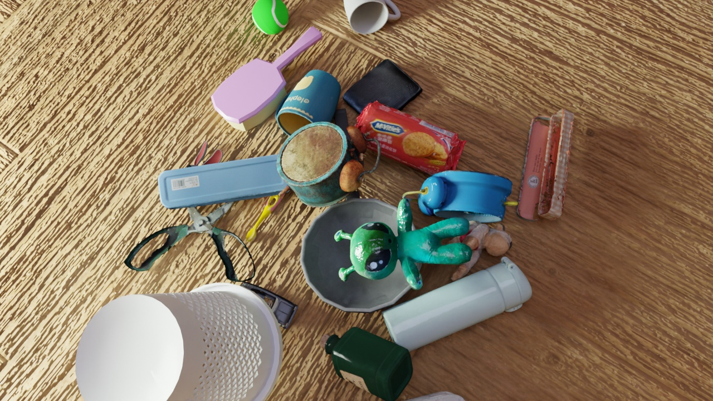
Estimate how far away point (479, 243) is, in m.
0.72
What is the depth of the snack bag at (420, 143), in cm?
80.7
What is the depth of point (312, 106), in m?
0.81
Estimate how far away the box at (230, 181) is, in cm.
81.6
